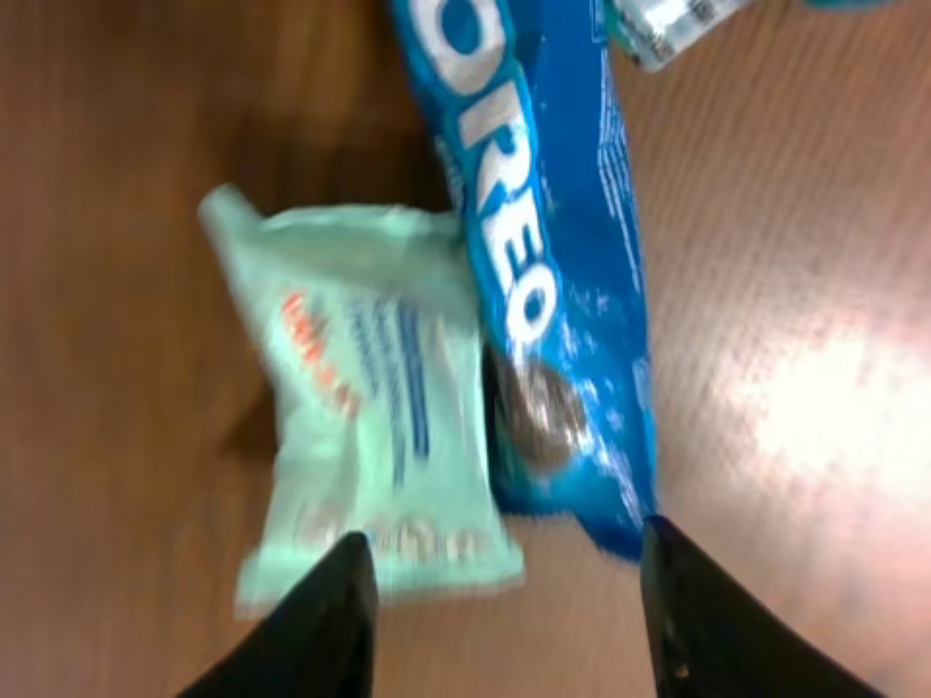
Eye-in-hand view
[request] Must the jaws be moved left so they line up with the green packet seen at <352, 284>?
[reply] Yes.
[request] What two moves in the plane normal to the approach direction would put the TCP in line with the blue packet seen at <507, 57>?
[reply] Go 0.1 in to the right and 2.8 in up.
[request] How deep is the blue packet seen at <507, 57> relative to the fingertips, in the gripper's pointing direction?
[reply] The blue packet seen at <507, 57>: 2.7 in.
[request] Give me the depth of the green packet seen at <352, 284>.
[reply] That's 5.8 in.
